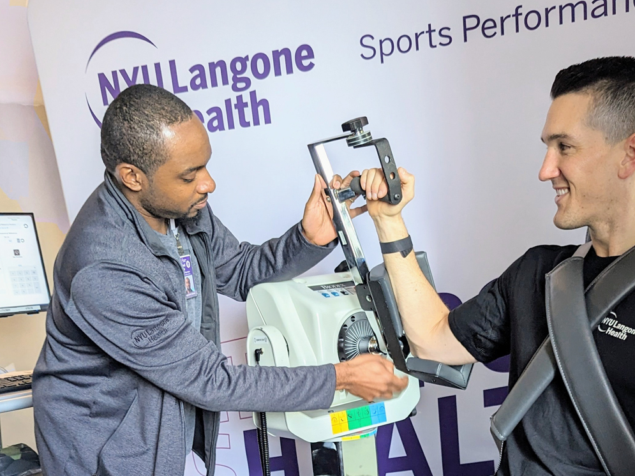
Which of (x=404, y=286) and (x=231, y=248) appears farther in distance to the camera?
(x=231, y=248)

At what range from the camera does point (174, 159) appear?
69.7 inches

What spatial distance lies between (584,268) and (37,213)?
107 inches

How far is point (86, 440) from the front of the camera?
1.74 meters

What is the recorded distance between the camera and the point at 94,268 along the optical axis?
1.66 metres

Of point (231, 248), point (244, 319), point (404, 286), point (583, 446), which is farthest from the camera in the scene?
point (244, 319)

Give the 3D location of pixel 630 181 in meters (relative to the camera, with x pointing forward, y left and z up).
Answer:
(1.48, -0.62, 0.11)

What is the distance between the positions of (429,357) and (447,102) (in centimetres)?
95

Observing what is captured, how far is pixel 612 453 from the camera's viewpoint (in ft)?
4.28

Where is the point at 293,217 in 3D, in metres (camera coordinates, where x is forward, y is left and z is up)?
(2.57, 0.08, 0.07)

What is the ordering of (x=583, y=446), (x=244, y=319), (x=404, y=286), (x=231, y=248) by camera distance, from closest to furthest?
(x=583, y=446) → (x=404, y=286) → (x=231, y=248) → (x=244, y=319)

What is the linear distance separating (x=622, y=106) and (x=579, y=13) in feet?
2.81

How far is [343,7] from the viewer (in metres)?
2.45

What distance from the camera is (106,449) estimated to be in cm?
172

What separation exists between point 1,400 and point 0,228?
782mm

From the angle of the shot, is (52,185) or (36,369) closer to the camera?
(36,369)

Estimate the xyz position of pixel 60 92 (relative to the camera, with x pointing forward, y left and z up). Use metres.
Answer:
(2.83, 0.92, 0.52)

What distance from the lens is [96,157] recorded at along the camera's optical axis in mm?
2809

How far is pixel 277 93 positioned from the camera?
2552mm

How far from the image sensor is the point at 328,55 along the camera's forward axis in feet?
8.14

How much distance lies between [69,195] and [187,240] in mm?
1040

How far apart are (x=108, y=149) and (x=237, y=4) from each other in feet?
3.18

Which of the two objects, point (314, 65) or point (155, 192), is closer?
point (155, 192)
